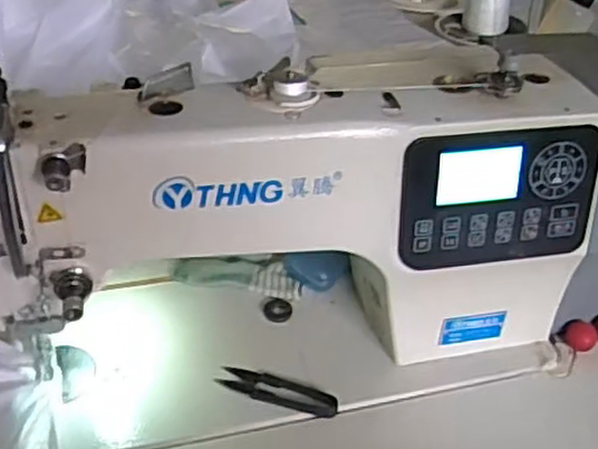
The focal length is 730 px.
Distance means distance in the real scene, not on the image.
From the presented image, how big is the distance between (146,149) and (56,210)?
0.07 meters

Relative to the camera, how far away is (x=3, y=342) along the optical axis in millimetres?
598

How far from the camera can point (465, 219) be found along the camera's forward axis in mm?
523

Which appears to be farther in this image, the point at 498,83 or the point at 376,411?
the point at 376,411

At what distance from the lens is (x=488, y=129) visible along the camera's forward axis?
1.599 ft

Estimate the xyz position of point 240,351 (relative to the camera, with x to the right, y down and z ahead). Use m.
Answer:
(-0.049, 0.105, 0.623)

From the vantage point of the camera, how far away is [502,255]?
1.800ft

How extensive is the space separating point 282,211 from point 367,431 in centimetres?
18.3

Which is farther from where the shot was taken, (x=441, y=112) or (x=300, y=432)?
(x=300, y=432)

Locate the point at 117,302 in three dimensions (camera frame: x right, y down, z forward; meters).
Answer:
(-0.157, 0.067, 0.651)

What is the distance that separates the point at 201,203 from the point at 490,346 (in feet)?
0.96

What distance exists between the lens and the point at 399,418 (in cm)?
56.7

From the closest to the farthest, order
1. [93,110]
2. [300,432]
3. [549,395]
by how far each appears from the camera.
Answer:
[93,110], [300,432], [549,395]

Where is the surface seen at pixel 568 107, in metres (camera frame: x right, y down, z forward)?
(0.190, -0.082, 0.506)

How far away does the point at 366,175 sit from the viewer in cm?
49.4

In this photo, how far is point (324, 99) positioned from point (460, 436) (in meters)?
0.27

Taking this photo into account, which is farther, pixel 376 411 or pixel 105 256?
pixel 376 411

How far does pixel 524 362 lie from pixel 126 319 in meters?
0.34

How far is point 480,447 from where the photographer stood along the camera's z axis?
1.825 feet

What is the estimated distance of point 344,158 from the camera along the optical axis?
48.5cm

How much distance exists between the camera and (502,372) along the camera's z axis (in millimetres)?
616

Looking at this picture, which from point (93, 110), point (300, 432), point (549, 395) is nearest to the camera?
point (93, 110)

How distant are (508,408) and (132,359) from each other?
0.30 meters
